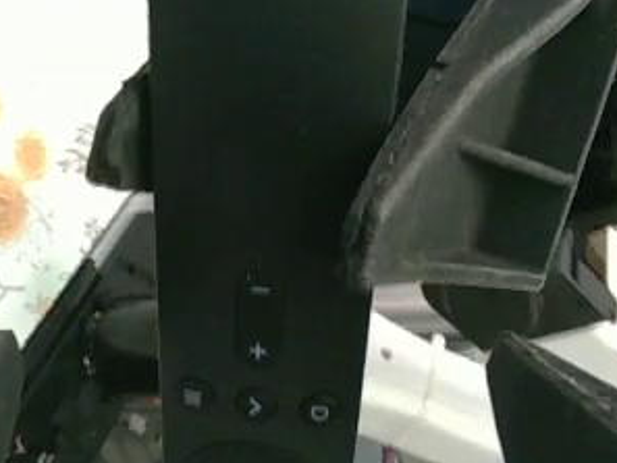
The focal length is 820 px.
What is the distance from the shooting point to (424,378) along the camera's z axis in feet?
1.431

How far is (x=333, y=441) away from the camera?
0.149m

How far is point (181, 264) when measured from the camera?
136 mm

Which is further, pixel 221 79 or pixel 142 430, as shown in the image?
pixel 142 430

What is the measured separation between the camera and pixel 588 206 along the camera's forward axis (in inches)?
10.92

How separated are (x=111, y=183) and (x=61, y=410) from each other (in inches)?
13.94

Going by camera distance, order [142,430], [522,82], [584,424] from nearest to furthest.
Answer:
1. [584,424]
2. [522,82]
3. [142,430]

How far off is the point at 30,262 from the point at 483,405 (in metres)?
0.260

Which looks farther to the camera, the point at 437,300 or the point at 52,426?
the point at 52,426

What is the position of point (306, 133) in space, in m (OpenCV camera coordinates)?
(0.000, -0.015, 0.124)

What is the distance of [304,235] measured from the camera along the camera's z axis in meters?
0.132

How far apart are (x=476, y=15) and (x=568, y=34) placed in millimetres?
35

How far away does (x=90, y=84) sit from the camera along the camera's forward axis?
0.511 metres

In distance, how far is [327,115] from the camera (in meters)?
0.123

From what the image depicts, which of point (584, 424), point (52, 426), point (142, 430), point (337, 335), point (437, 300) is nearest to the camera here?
point (584, 424)

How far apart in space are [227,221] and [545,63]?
0.259ft

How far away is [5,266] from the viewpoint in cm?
43.0

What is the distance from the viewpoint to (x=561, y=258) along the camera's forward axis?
0.990 feet

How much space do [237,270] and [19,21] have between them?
379 millimetres

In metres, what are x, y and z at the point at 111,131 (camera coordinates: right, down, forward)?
(-0.030, -0.015, 0.125)

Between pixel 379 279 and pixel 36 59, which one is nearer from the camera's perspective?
pixel 379 279

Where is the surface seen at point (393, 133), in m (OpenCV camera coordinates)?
(0.012, -0.014, 0.122)

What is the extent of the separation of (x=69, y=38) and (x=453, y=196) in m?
0.409
